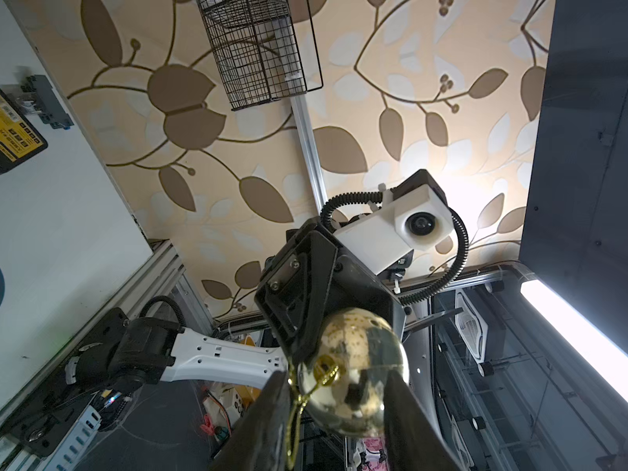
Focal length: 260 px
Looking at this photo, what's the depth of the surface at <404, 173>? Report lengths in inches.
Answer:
Approx. 24.2 inches
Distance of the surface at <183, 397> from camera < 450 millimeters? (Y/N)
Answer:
N
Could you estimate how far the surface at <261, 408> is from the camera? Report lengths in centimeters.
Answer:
Approx. 7.5 centimeters
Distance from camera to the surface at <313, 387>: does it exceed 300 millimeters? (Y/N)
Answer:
N
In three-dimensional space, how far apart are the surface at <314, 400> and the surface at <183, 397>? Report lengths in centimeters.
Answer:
Approx. 65.7 centimeters
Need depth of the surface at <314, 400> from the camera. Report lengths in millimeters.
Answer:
Approx. 121 millimeters
